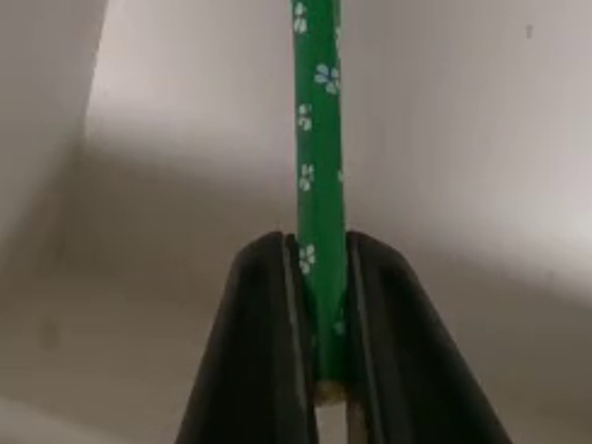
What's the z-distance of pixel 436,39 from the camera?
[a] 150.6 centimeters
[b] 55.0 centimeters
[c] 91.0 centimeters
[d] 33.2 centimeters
d
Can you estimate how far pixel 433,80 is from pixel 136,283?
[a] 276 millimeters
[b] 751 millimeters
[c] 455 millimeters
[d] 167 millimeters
d
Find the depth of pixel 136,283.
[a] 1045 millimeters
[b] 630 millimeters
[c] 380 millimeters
c
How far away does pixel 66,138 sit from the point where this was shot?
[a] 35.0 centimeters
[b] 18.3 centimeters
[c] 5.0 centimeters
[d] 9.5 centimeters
a
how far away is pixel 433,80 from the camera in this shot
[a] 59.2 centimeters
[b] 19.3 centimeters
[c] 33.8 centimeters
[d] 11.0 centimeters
c
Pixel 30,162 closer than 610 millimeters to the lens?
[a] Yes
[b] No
a
